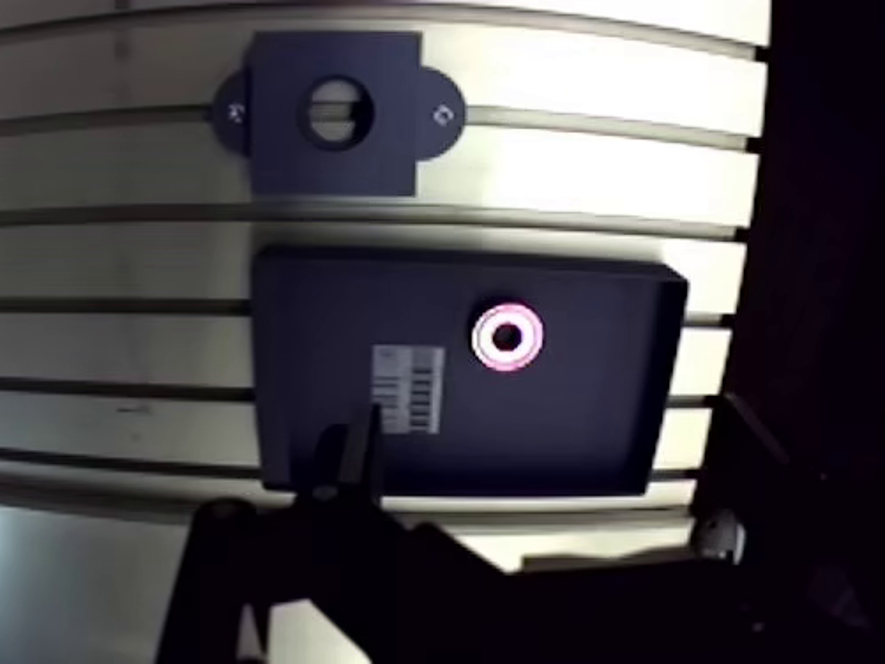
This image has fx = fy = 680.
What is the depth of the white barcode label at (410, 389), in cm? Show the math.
Actual size ≈ 3.6 cm
Opposite edges: (371, 388), (439, 391)
Size in the image = √((439 − 371)² + (391 − 388)²) = 68 px
Distance from the camera = focal length × actual size / size in the image = 680 × 3.6 / 68 = 36.0 cm
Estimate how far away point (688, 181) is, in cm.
32.6
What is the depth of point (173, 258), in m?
0.33
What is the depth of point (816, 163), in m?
1.20
